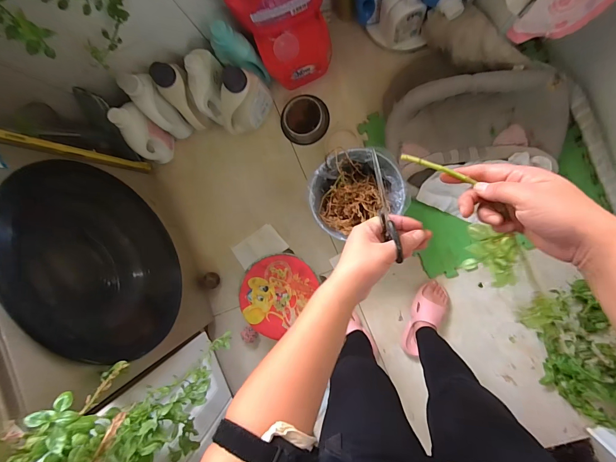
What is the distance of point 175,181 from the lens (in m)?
1.264

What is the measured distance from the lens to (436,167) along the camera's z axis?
0.340m

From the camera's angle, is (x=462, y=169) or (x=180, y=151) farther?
(x=180, y=151)

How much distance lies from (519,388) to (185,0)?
1.601 metres

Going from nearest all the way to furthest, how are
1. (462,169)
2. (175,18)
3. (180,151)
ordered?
(462,169), (175,18), (180,151)

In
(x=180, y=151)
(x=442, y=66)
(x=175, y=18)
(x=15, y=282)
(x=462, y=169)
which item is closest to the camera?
(x=462, y=169)

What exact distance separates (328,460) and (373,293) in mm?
887

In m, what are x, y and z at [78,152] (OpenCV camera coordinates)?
(-0.673, -0.231, 0.930)

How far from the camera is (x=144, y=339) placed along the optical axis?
3.118ft

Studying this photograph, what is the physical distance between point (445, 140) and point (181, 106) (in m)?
0.861

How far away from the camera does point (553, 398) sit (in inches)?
42.57

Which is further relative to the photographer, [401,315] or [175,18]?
[401,315]

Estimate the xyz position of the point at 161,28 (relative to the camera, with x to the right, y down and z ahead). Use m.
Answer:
(-0.413, -0.573, 0.900)

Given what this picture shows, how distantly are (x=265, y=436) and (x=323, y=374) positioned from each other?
79 millimetres

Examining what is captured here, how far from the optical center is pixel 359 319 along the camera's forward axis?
3.772 ft

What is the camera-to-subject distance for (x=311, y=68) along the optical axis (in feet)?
3.476

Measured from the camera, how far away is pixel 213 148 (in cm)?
124.0

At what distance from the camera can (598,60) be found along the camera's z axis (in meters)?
0.874

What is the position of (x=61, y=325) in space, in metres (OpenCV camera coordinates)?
(-0.539, 0.207, 0.690)

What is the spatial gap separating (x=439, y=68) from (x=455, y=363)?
0.884m

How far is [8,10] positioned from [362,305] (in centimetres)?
115.5

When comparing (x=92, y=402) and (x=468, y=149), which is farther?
(x=468, y=149)

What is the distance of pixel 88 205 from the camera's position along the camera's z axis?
0.926 m
